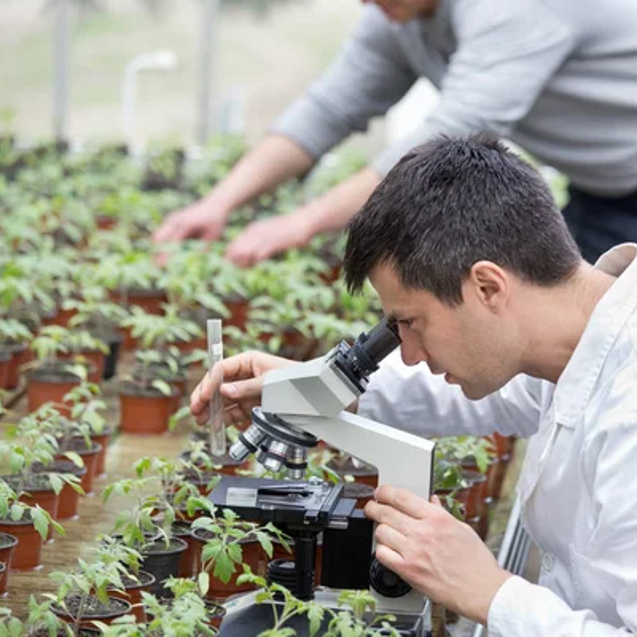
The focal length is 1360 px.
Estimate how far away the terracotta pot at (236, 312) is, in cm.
354.7
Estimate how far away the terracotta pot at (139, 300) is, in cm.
360.0
